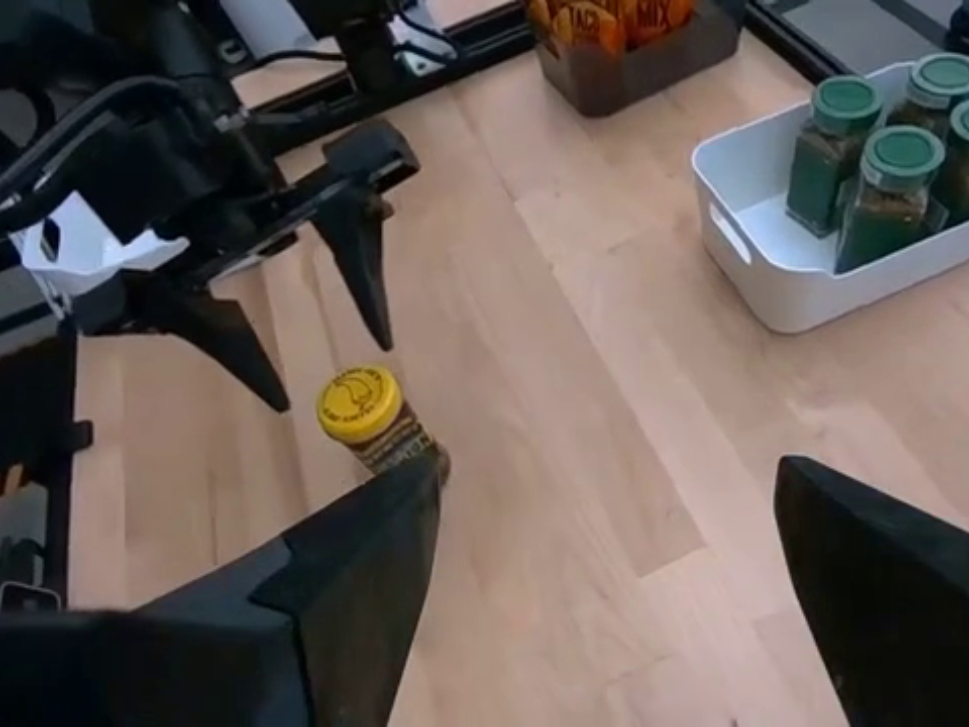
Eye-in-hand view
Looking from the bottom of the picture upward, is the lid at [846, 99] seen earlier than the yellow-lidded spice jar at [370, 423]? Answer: no
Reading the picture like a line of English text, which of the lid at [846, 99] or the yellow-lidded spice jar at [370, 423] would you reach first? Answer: the yellow-lidded spice jar
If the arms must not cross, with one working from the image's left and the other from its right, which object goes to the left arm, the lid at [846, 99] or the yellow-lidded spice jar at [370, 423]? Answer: the yellow-lidded spice jar
